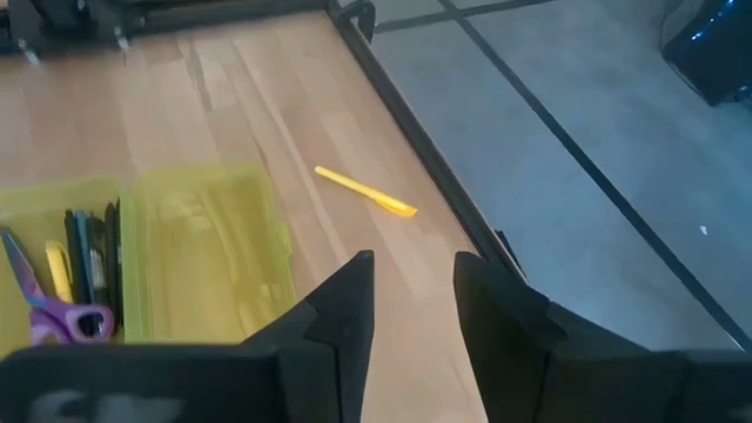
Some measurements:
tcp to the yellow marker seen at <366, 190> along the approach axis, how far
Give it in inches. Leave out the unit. 14.1
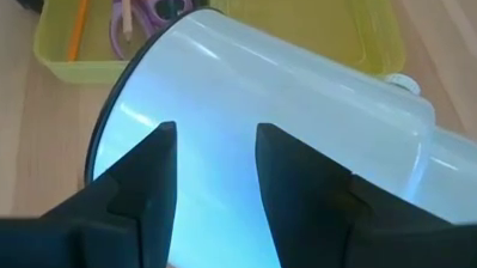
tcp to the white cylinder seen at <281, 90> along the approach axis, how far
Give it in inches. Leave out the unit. 0.9
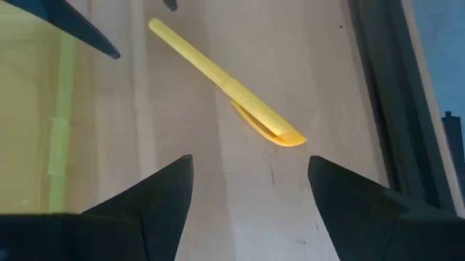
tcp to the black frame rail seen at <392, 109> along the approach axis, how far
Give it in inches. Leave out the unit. 1.5
